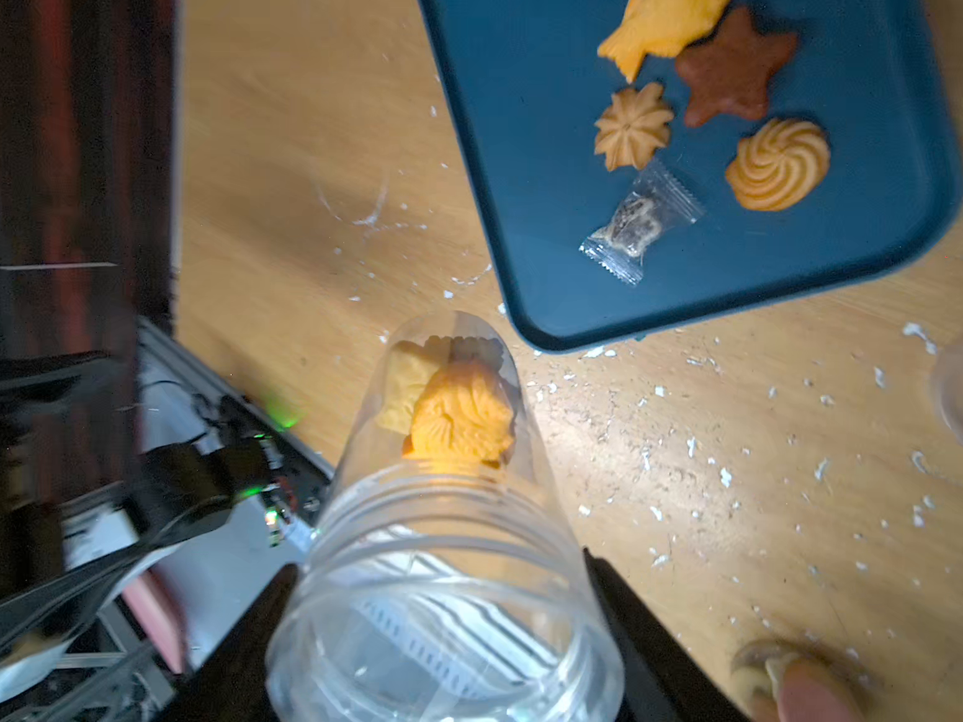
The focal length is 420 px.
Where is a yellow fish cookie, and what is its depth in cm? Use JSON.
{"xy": [666, 21], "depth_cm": 21.9}
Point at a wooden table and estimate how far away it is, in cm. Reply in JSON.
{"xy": [283, 172], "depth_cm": 41.8}
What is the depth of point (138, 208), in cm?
56.9
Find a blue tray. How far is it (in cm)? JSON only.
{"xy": [529, 172], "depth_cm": 28.4}
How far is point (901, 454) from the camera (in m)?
0.21
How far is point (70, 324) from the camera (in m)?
0.57
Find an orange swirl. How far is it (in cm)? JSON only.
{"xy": [777, 164], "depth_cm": 20.9}
